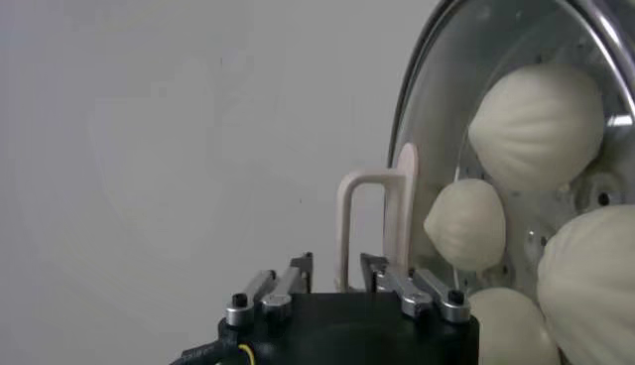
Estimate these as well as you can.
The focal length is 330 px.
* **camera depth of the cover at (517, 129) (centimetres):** 17.8
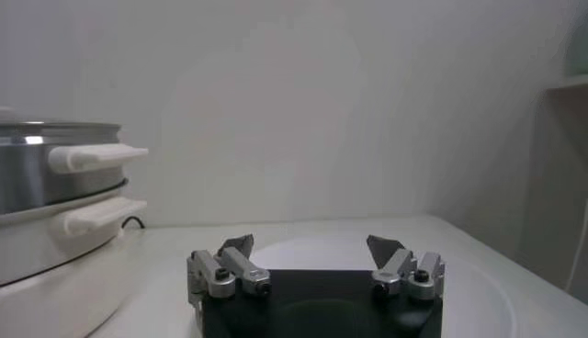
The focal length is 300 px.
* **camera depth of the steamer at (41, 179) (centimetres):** 25.9
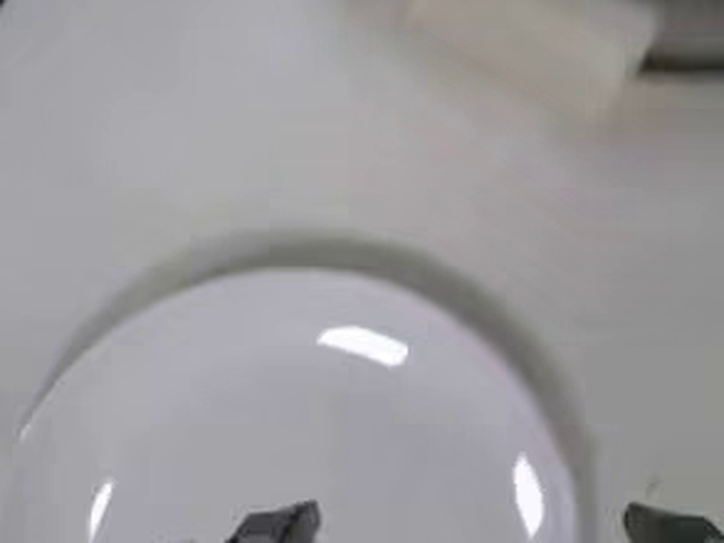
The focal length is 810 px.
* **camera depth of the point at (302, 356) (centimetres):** 45.4
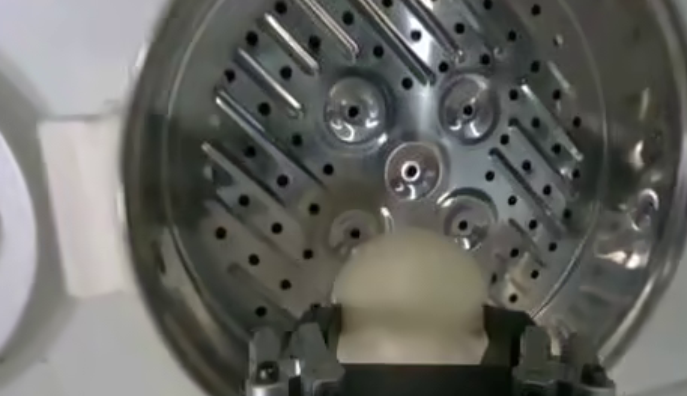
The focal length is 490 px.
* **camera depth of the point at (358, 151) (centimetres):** 29.0
